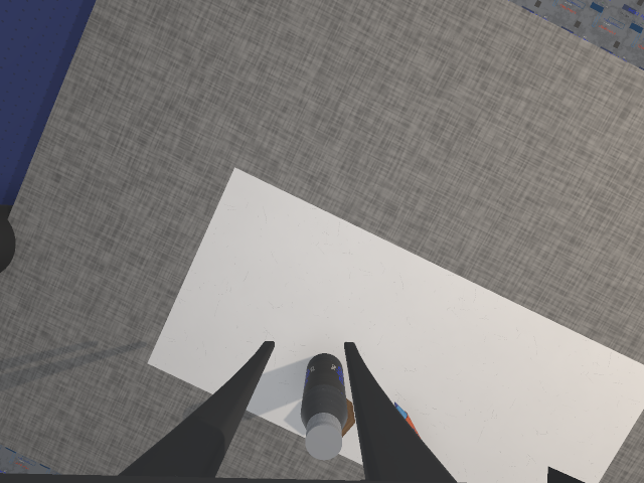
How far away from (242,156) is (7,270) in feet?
1.04

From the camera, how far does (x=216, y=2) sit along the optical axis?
27.0cm

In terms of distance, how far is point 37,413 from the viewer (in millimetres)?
306

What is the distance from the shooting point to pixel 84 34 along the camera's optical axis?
0.28m

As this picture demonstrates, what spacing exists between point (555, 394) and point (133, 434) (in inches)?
20.36

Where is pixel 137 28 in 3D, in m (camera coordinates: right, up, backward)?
(-0.207, 0.238, -0.274)

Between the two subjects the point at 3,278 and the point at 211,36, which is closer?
the point at 211,36

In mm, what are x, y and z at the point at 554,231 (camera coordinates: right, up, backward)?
(266, 11, -279)

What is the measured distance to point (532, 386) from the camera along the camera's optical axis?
291mm

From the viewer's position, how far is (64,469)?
12.21 inches

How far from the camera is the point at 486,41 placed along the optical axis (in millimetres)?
267

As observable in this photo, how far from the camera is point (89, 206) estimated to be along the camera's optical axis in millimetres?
288

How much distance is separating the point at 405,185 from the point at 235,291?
232 millimetres

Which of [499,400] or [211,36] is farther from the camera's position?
[499,400]

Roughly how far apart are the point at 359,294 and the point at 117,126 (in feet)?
1.12

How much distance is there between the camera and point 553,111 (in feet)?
0.89
